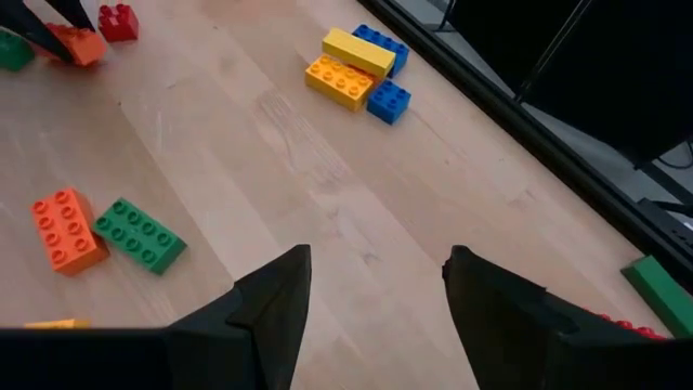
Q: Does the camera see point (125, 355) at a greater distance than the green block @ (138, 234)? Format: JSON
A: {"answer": false}
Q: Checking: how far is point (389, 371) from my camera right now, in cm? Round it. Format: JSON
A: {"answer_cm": 26}
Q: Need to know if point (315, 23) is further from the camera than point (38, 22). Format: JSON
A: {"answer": true}
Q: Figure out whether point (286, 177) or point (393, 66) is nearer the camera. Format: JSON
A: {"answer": "point (286, 177)"}
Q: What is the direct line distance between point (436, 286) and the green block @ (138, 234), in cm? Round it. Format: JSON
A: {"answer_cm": 24}
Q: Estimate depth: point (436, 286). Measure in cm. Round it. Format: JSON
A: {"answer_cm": 29}
